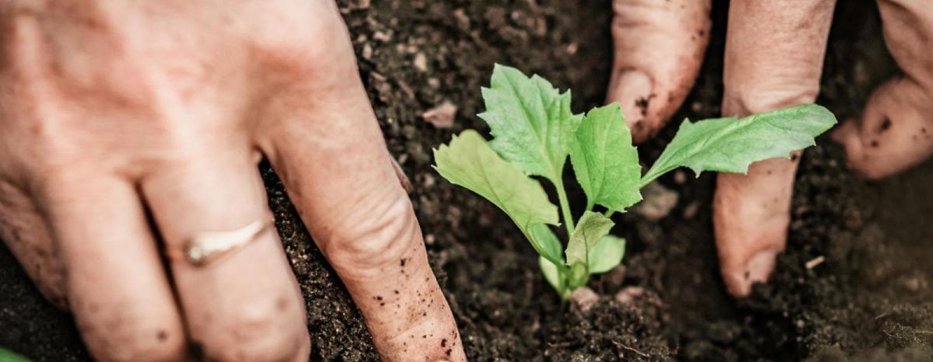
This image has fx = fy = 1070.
The object referred to as the young plant is roughly 0.084 m long.
For the green leaf at <741, 140> versus the gold ring, the larger object is the green leaf.
The distance between the camera and the green leaf at <741, 140> comes out to 0.229 m.
The gold ring sits 0.191 m from the camera.
